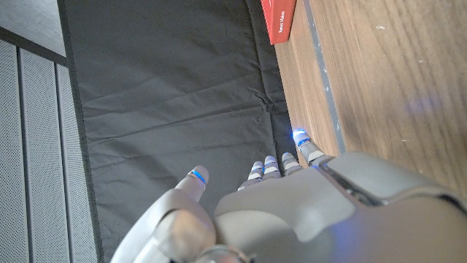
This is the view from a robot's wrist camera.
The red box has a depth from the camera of 29.3 centimeters.
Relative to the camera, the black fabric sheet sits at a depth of 61.3 centimeters.
